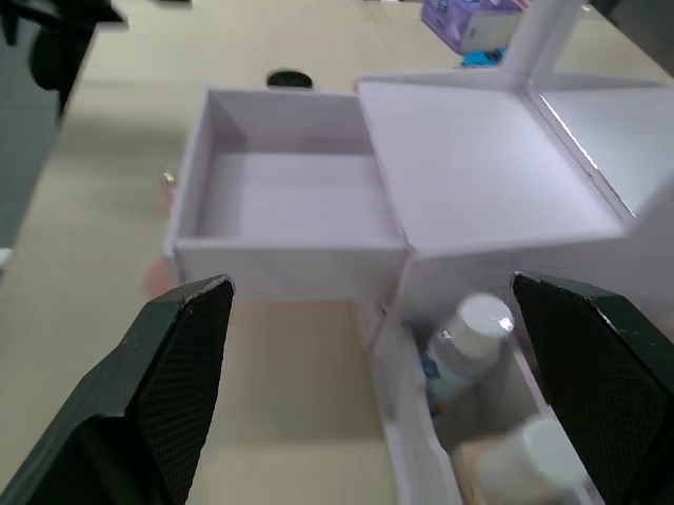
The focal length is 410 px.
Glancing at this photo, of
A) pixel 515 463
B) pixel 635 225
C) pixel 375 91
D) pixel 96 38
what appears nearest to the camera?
pixel 515 463

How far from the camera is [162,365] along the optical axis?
0.063 meters

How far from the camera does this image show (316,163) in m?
0.292

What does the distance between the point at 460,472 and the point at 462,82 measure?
0.825 feet

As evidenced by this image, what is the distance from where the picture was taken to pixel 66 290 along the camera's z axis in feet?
0.953

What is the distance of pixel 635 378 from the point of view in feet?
0.205

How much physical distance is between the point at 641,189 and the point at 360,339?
0.191m

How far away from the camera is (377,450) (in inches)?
9.83

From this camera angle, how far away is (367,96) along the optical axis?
27.3 centimetres

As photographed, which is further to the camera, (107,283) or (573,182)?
(107,283)

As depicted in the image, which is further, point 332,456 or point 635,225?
point 332,456

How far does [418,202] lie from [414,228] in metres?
0.020

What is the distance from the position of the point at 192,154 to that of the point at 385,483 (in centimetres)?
22.0

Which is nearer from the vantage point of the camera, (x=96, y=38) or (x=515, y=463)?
(x=515, y=463)

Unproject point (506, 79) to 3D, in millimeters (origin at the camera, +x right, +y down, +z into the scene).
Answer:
(124, -124, 299)

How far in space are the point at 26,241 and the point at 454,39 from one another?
0.584 meters

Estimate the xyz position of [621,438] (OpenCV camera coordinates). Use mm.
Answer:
(46, 31, 66)

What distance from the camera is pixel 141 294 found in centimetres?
29.5

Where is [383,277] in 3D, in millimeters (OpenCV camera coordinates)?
(24, 15, 215)

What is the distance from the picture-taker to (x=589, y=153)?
0.248 m

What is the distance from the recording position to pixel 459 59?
60.0 centimetres

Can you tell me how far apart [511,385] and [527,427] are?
73 mm

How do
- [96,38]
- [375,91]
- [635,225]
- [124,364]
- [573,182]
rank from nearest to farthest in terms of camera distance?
[124,364]
[635,225]
[573,182]
[375,91]
[96,38]
